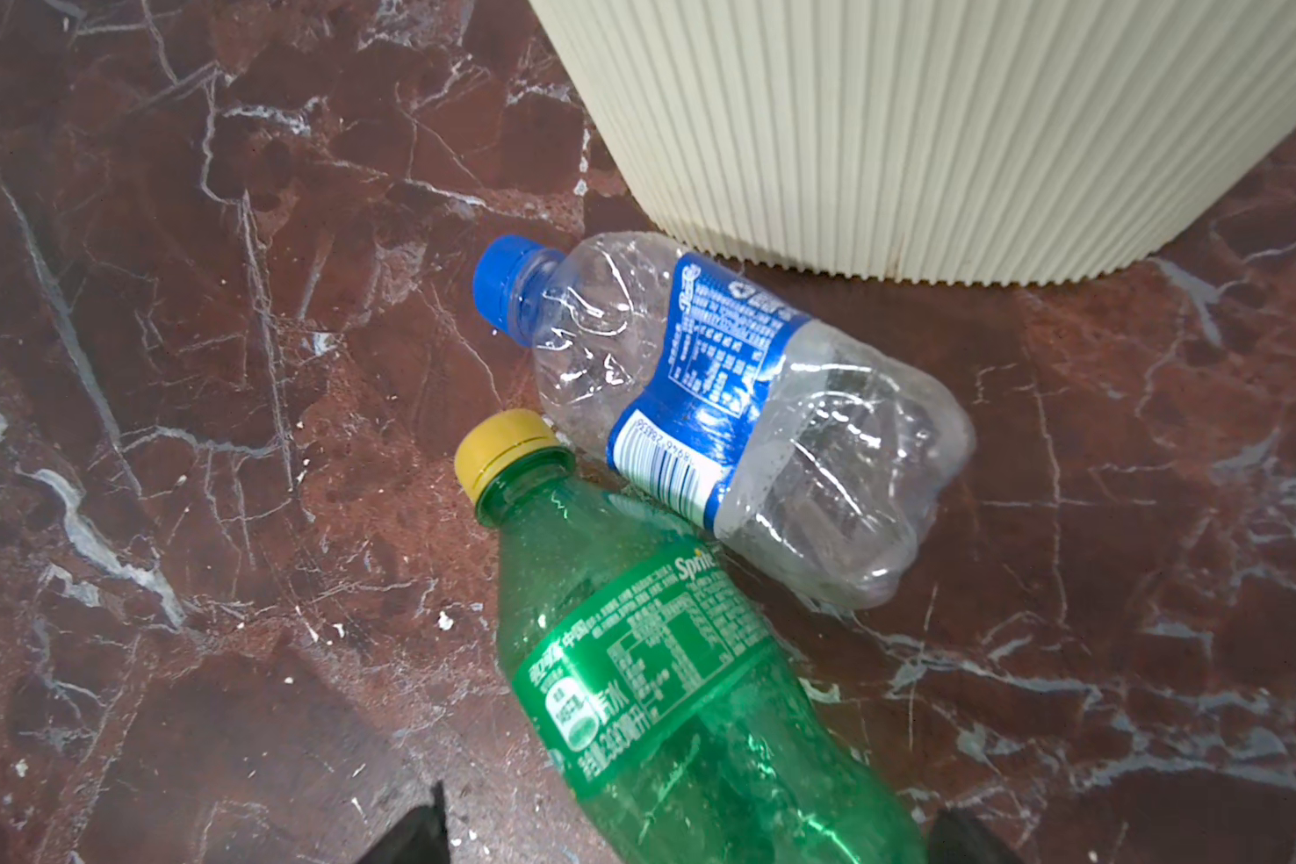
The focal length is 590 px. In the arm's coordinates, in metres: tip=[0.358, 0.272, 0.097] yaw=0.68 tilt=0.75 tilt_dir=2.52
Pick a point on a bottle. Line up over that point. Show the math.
Bottle: at (768, 840)
Spot straight below the gripper: (705, 797)
Offset right in the image: about 0.013 m
Offset up in the image: about -0.008 m
Image right, in the arm's axes = (cos(yaw), sin(yaw)) = (cos(0.68), sin(0.68)) = (0.778, 0.629)
Image up, in the arm's axes = (-sin(yaw), cos(yaw)) = (-0.629, 0.778)
Move = offset right * image right + offset up * image up = 0.013 * (0.778, 0.629) + (-0.008) * (-0.629, 0.778) = (0.015, 0.002) m
Goal = tip + move = (0.358, 0.272) + (0.015, 0.002) = (0.373, 0.274) m
Length of the move = sqrt(0.015^2 + 0.002^2) = 0.015 m
Already lined up (within 0.02 m)? 0.015 < 0.02, so yes
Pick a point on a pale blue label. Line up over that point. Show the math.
Pale blue label: at (680, 435)
Spot straight below the gripper: (705, 797)
Offset right in the image: about -0.008 m
Offset up in the image: about 0.078 m
Image right, in the arm's axes = (cos(yaw), sin(yaw)) = (cos(0.68), sin(0.68)) = (0.778, 0.629)
Image up, in the arm's axes = (-sin(yaw), cos(yaw)) = (-0.629, 0.778)
Move = offset right * image right + offset up * image up = -0.008 * (0.778, 0.629) + 0.078 * (-0.629, 0.778) = (-0.055, 0.056) m
Goal = tip + move = (0.358, 0.272) + (-0.055, 0.056) = (0.303, 0.328) m
Length of the move = sqrt((-0.055)^2 + 0.056^2) = 0.078 m
Already lined up (within 0.02 m)? 0.078 >= 0.02, so no
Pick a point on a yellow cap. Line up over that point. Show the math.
Yellow cap: at (511, 435)
Spot straight below the gripper: (705, 797)
Offset right in the image: about -0.055 m
Offset up in the image: about 0.081 m
Image right, in the arm's axes = (cos(yaw), sin(yaw)) = (cos(0.68), sin(0.68)) = (0.778, 0.629)
Image up, in the arm's axes = (-sin(yaw), cos(yaw)) = (-0.629, 0.778)
Move = offset right * image right + offset up * image up = -0.055 * (0.778, 0.629) + 0.081 * (-0.629, 0.778) = (-0.094, 0.028) m
Goal = tip + move = (0.358, 0.272) + (-0.094, 0.028) = (0.264, 0.300) m
Length of the move = sqrt((-0.094)^2 + 0.028^2) = 0.098 m
Already lined up (within 0.02 m)? 0.098 >= 0.02, so no
